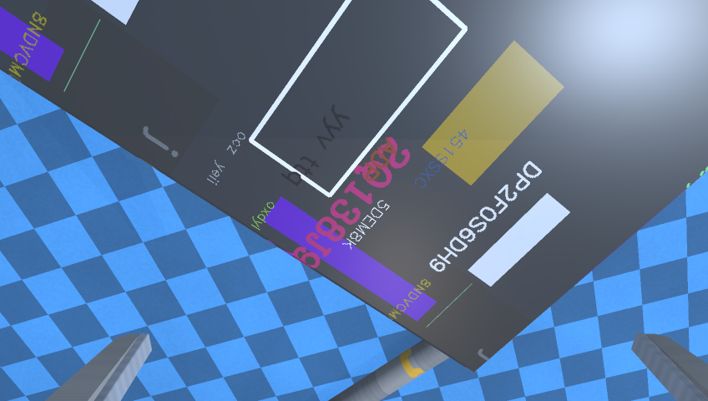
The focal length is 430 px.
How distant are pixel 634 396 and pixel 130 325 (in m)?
0.151

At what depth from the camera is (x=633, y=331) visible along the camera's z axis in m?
0.122

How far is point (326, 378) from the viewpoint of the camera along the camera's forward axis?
12.9cm

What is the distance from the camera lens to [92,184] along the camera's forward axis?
0.104 meters

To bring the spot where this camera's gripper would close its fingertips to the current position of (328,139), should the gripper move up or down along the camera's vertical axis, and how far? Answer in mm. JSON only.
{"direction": "up", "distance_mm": 39}

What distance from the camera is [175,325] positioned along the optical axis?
12.1 cm

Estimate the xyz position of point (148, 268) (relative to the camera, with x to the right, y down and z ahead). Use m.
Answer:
(-0.054, 0.018, 0.114)

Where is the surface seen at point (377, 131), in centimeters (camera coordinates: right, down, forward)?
(0.3, -0.9, 5.9)

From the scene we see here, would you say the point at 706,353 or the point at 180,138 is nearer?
the point at 180,138

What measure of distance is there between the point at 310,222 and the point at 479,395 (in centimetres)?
9.8

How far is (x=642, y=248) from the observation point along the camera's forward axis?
0.366 feet

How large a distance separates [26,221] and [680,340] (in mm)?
179

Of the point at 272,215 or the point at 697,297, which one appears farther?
the point at 697,297

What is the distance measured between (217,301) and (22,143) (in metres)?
0.059

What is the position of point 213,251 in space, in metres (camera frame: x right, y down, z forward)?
(-0.036, 0.013, 0.112)

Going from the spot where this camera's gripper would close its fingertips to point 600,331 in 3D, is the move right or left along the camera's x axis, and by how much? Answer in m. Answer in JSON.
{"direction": "right", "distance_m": 0.061}

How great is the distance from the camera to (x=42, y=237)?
110 mm

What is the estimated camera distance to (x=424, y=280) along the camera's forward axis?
0.069 m

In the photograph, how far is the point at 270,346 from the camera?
0.407 ft

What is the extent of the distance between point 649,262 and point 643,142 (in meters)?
0.070

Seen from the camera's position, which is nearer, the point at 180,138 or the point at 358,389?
the point at 180,138

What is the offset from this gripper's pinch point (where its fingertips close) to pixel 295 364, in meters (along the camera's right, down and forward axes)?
(-0.026, 0.017, 0.032)

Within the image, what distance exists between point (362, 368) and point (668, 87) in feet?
0.338

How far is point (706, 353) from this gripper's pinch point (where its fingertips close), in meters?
0.100

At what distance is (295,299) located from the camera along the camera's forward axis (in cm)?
11.8
